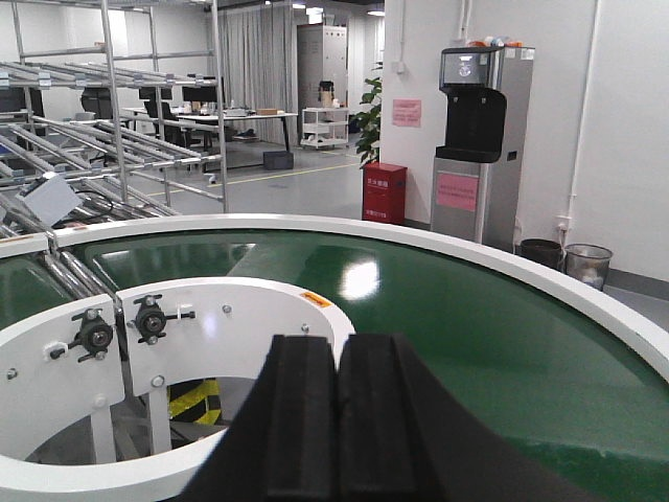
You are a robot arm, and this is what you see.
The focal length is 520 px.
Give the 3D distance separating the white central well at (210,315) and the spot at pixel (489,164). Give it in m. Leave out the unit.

2.32

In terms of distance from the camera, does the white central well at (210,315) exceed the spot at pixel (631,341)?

Yes

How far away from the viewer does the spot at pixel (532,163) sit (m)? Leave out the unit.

3.27

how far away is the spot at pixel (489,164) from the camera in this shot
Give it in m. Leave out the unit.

3.04

